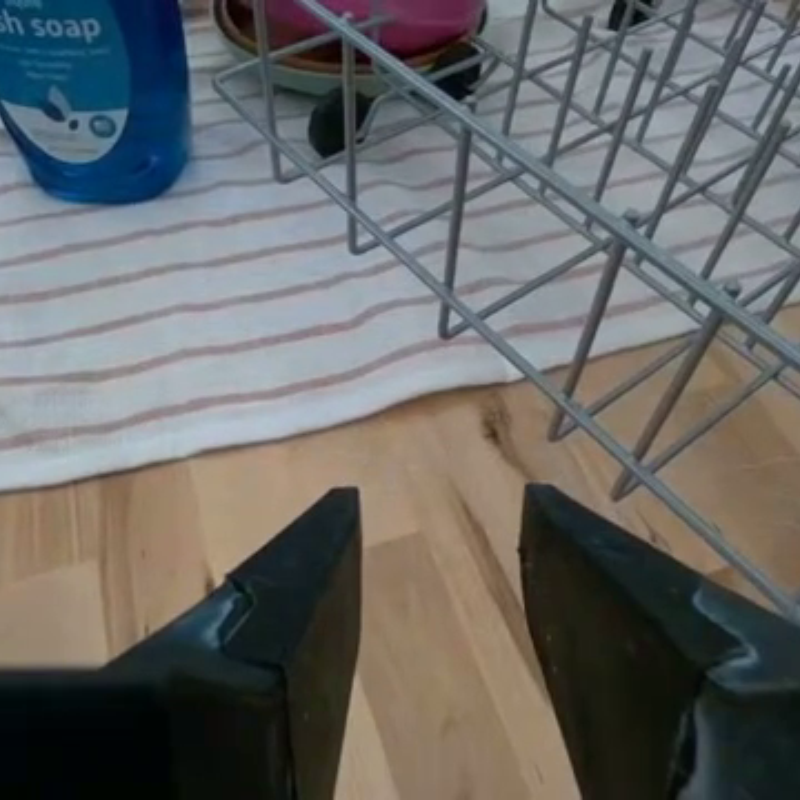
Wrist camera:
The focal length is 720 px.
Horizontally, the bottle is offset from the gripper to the left.
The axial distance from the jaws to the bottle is 29 cm.
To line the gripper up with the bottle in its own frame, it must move 8 cm up.
